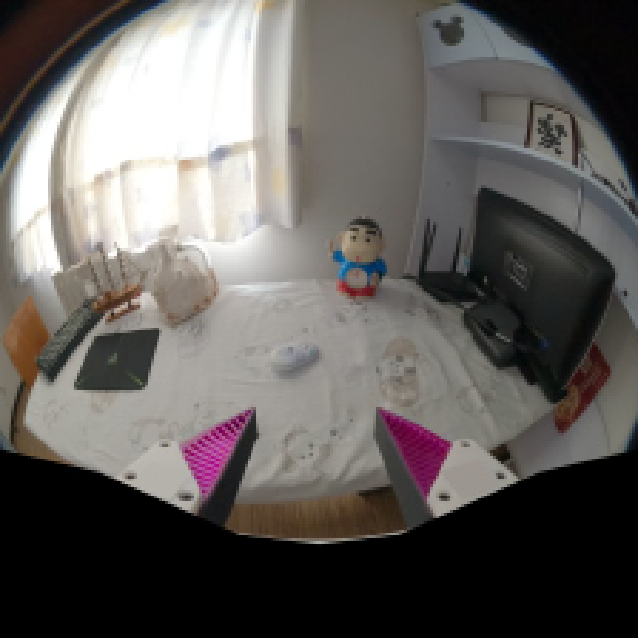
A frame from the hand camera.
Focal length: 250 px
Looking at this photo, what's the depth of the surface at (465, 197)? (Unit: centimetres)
roughly 84.2 cm
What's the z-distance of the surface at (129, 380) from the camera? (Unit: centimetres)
roughly 41.0 cm
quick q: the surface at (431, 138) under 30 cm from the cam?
no
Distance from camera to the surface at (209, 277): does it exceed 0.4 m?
yes
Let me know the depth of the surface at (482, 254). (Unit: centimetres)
roughly 59.5 cm
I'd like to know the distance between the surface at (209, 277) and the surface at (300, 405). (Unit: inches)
roughly 19.1 in
